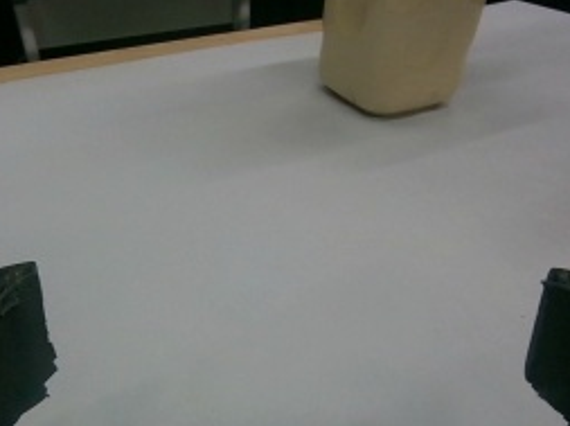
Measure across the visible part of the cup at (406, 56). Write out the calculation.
True size ≈ 9.6 cm
Edge pixels: (321, 56), (465, 56)
Apparent size = 465 − 321 = 144 px
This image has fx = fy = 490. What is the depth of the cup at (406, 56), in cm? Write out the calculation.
Depth = focal length × true size ÷ apparent size = 490 × 9.6 ÷ 144 = 32.7 cm
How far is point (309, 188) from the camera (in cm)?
27.1
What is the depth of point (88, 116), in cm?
33.7
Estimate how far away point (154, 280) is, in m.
0.213
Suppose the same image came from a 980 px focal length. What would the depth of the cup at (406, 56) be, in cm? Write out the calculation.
Depth = focal length × true size ÷ apparent size = 980 × 9.6 ÷ 144 = 65.3 cm
